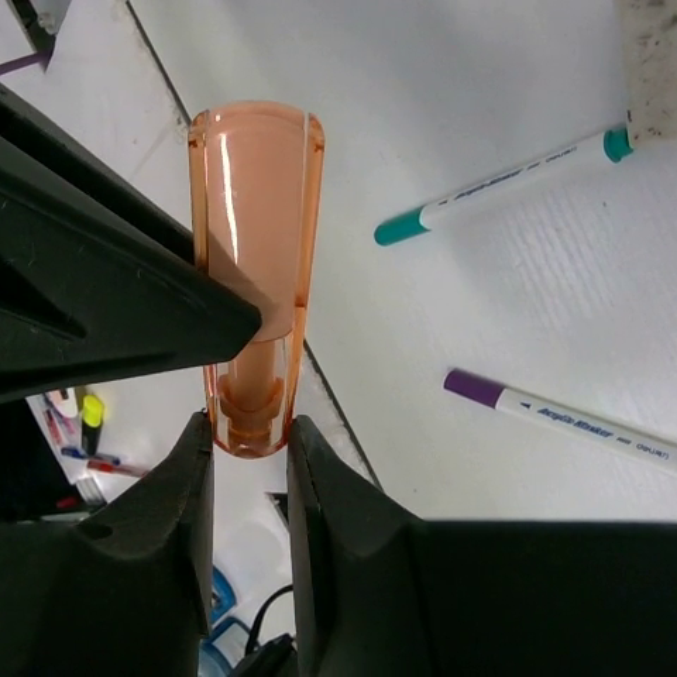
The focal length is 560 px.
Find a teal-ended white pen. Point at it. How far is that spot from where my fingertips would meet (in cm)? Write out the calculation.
Where the fingertips would meet: at (253, 426), depth ≈ 14.9 cm
Teal-ended white pen: at (607, 148), depth ≈ 21.2 cm
Ahead = object depth - fingertip depth = 21.2 - 14.9 = 6.3 cm
Right of the fingertips ≈ 13.6 cm
Down from the fingertips ≈ -9.8 cm
Total distance = √(ahead² + right² + down²) = √(6.3² + 13.6² + (-9.8)²) = 17.9 cm
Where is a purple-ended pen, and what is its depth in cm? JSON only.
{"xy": [672, 459], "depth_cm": 24.2}
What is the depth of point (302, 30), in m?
0.291
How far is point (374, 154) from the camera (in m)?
0.290
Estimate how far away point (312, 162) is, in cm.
10.4
